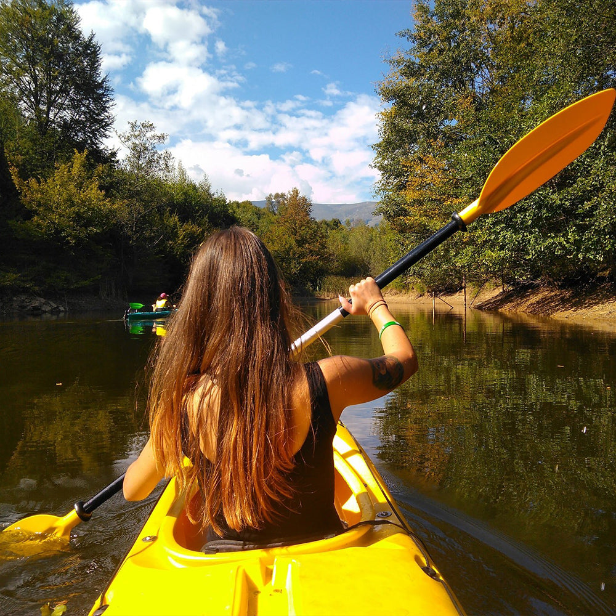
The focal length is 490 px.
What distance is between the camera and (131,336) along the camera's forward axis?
12.0m

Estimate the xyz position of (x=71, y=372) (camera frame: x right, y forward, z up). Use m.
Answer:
(-3.49, 7.20, -0.95)

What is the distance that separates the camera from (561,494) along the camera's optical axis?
3.11 m

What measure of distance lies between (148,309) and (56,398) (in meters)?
18.6

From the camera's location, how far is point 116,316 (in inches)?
769

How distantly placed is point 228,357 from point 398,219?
20986 mm

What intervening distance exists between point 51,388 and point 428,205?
14985 millimetres

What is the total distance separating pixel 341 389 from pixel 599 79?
48.0 feet

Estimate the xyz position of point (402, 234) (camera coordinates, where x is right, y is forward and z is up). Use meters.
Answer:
(4.08, 21.09, 3.17)

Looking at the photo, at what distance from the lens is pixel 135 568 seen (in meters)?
1.44

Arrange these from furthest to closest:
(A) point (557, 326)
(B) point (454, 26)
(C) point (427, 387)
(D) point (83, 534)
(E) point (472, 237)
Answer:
(B) point (454, 26), (E) point (472, 237), (A) point (557, 326), (C) point (427, 387), (D) point (83, 534)

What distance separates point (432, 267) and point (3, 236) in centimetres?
1766

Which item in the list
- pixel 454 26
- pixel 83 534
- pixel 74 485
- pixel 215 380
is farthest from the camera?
pixel 454 26

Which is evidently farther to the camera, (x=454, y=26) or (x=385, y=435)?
(x=454, y=26)

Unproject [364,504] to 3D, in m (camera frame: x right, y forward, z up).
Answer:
(0.24, 2.02, -0.81)

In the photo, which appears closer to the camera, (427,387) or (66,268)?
(427,387)

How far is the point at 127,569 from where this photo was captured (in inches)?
57.4

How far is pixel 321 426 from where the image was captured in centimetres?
132

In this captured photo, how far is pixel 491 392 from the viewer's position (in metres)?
5.63

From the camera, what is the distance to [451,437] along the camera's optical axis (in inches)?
166

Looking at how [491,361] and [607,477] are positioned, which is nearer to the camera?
[607,477]

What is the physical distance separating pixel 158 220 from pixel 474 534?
28.4 m

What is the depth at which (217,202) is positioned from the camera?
4122cm
